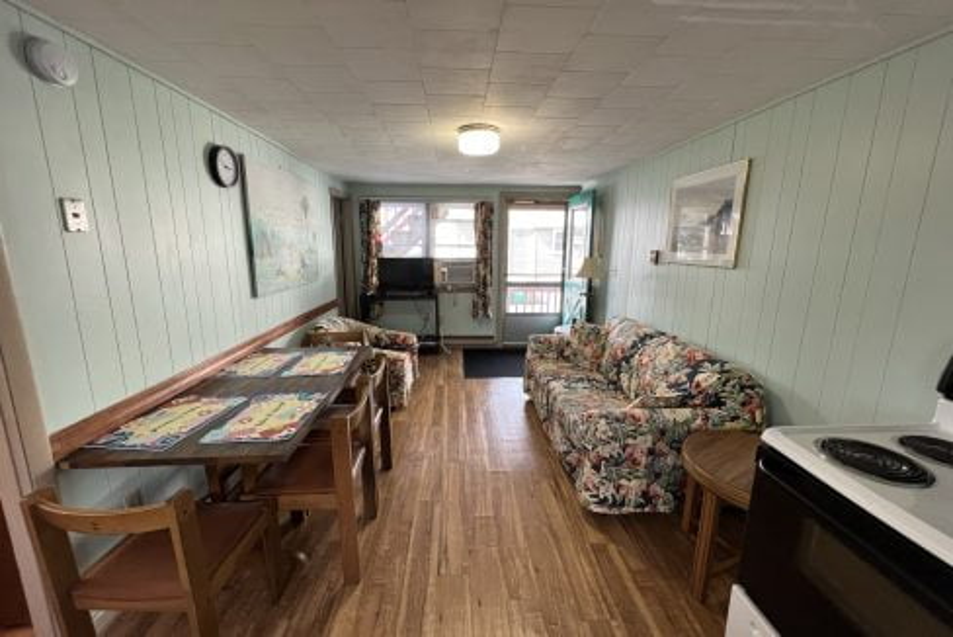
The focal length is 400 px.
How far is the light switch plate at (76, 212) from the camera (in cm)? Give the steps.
Endpoints: (74, 197), (74, 233)
Physical span ≈ 12.7 cm
Apparent span = 233 − 197 = 36 px
Depth = focal length × physical span ÷ apparent span = 400 × 12.7 ÷ 36 = 141.1 cm
